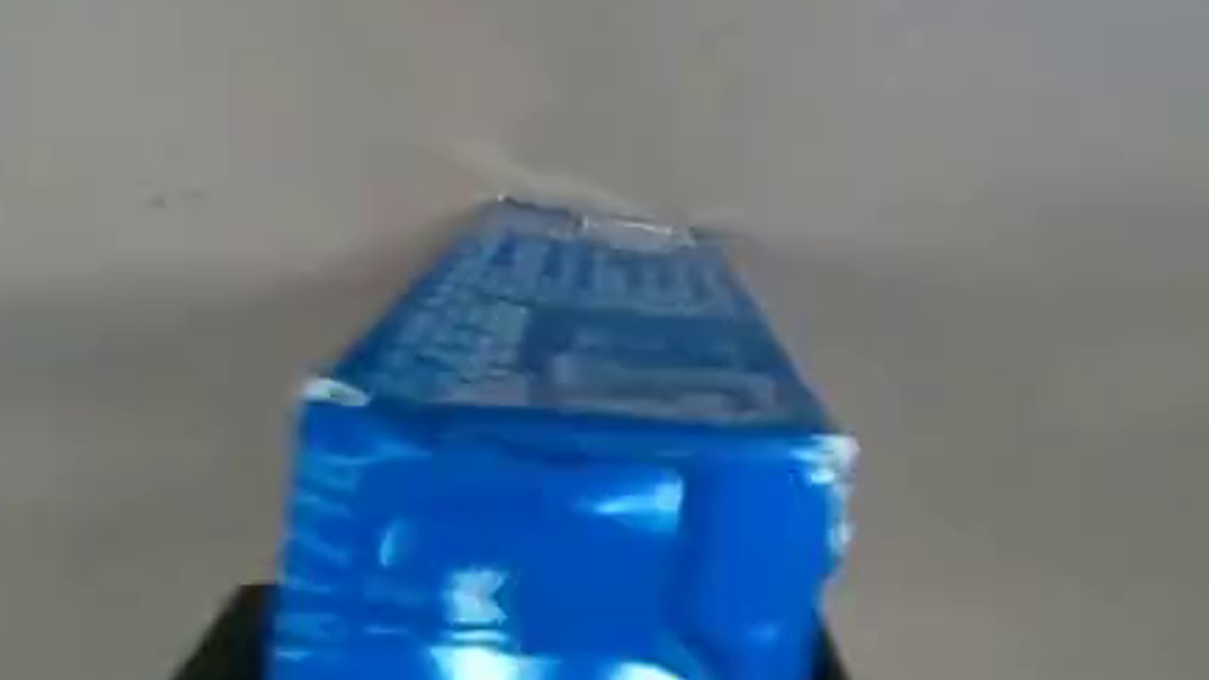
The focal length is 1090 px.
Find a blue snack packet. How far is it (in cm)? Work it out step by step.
Pixel: (572, 485)
Edges: (289, 536), (817, 602)
Size in pixels = √((817 - 289)² + (602 - 536)²) = 532 px
True size ≈ 5.1 cm
Distance from the camera = focal length × true size / size in pixels = 1090 × 5.1 / 532 = 10.4 cm
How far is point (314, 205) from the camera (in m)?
0.273
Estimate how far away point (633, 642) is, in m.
0.103
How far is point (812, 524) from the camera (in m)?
0.103
